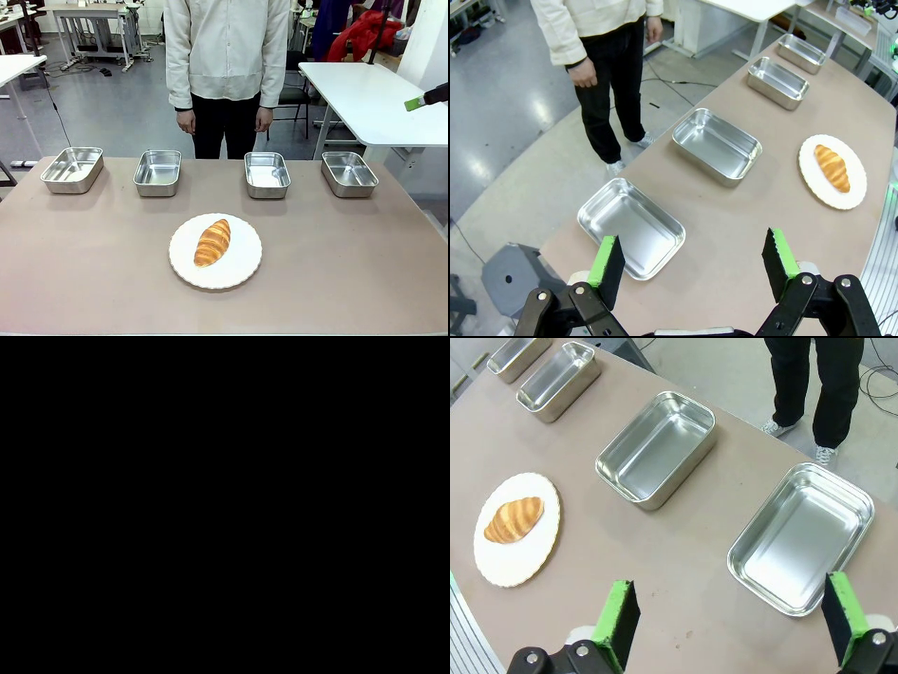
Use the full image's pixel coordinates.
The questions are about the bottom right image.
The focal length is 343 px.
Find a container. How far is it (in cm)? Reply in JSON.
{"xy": [802, 538], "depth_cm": 46.1}
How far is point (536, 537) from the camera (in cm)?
53.9
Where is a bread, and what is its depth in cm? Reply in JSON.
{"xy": [513, 520], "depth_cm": 52.6}
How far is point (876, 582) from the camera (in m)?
0.417
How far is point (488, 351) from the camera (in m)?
2.655
